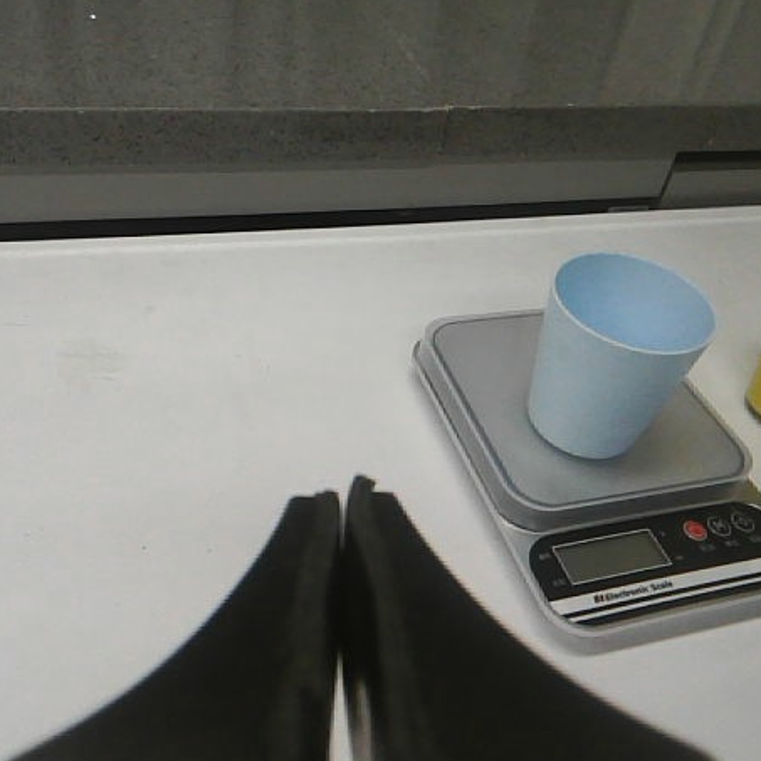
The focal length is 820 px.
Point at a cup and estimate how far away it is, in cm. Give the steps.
Pixel: (625, 328)
Endpoints: (591, 458), (646, 260)
Span in the image = sqrt((646 - 591)**2 + (458 - 260)**2) = 205 px
Real span ~ 10.1 cm
Distance from the camera = focal length * real span / span in the image = 820 * 10.1 / 205 = 40.4 cm
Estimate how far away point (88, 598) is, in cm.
36.8
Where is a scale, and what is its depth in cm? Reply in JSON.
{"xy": [659, 533], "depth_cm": 40.5}
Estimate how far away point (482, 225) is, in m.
0.651
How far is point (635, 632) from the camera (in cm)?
38.3
